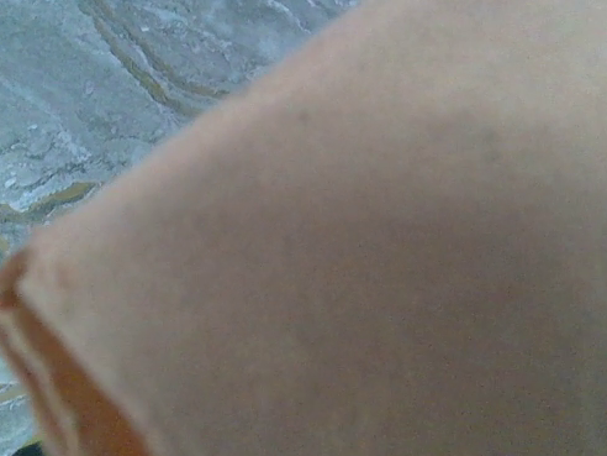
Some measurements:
What distance is point (10, 192) from the camera at? Use a full sentence.
Seen from the camera, point (10, 192) lies at a depth of 12.2 centimeters.
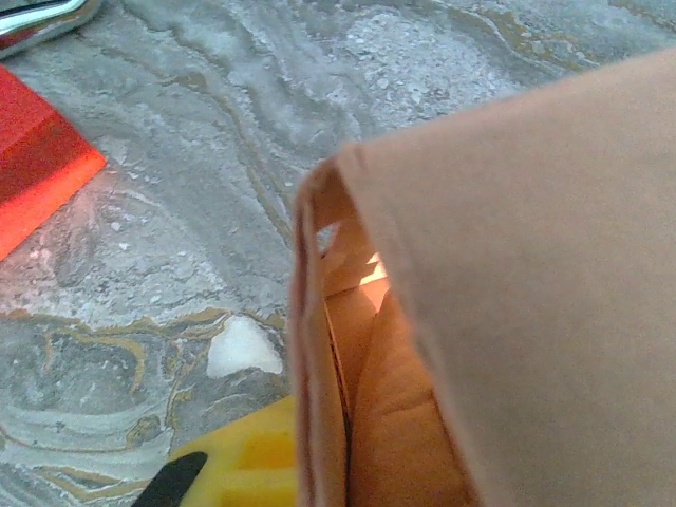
What distance is point (192, 92) from the camera at? Use a full sentence.
Seen from the camera, point (192, 92) lies at a depth of 13.9 centimeters.
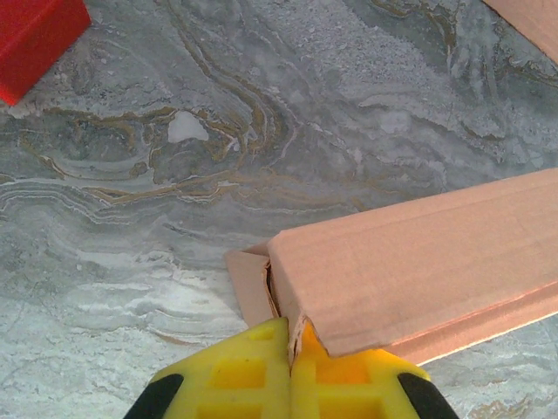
What distance is point (296, 332) from the camera at? Use a full sentence.
Seen from the camera, point (296, 332) lies at a depth of 7.4 centimeters.
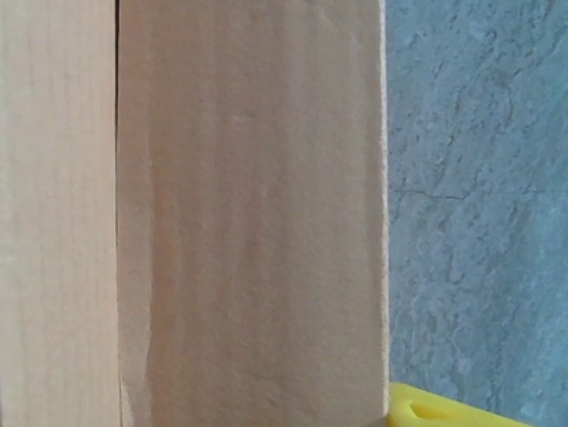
What distance is point (115, 199) from the camera at? Use a full sentence.
Seen from the camera, point (115, 199) lies at a depth of 7.1 centimeters.
